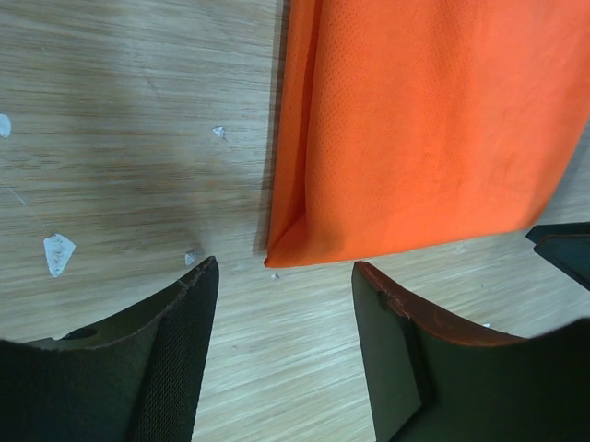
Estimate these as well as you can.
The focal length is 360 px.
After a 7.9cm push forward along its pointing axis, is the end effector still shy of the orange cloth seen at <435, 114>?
no
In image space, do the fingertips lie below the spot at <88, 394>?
no
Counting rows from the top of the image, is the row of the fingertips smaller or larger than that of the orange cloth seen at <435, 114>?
larger
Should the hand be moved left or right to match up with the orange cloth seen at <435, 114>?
right
